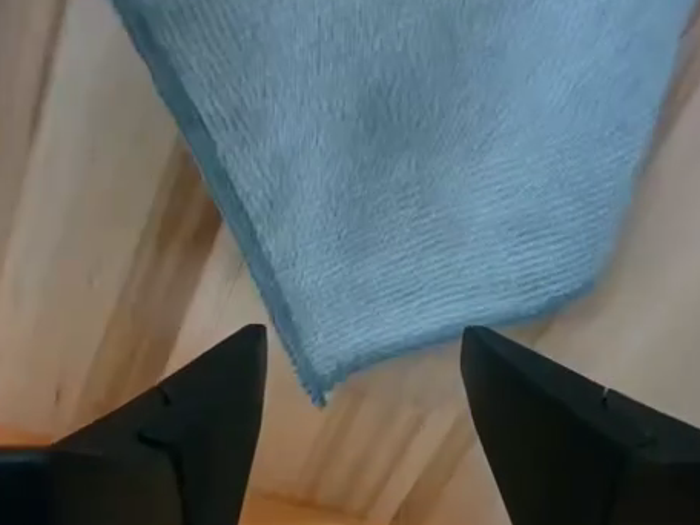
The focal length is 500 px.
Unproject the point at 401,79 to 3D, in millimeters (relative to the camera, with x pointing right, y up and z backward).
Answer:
(11, 40, -110)

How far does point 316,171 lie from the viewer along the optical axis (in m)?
0.115

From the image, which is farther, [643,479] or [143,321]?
[143,321]

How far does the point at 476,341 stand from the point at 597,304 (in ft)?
0.212

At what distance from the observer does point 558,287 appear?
13.5cm

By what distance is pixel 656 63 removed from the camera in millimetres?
118

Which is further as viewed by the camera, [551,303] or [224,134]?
[551,303]

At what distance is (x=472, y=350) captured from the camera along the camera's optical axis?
0.337ft

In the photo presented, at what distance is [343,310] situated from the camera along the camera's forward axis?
0.130 metres

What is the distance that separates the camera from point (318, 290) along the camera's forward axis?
12.7 cm

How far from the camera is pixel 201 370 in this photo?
0.260 feet

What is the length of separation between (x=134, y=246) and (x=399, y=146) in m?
0.067

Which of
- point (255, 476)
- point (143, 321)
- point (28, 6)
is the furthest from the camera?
point (255, 476)

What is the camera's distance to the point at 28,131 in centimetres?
10.1

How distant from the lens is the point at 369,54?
0.107m

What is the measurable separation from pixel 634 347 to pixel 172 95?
14.7 centimetres

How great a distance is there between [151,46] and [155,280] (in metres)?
0.053

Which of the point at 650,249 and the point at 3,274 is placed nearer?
the point at 3,274

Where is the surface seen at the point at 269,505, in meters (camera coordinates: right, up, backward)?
(-0.025, -0.076, -0.153)

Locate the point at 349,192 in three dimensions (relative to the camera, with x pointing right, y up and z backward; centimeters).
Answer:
(0.0, 1.7, -11.9)

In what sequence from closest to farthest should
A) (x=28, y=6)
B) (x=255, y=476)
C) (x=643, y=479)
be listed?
(x=643, y=479), (x=28, y=6), (x=255, y=476)

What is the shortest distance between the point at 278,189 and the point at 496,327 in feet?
0.232

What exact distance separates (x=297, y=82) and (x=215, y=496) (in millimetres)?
82
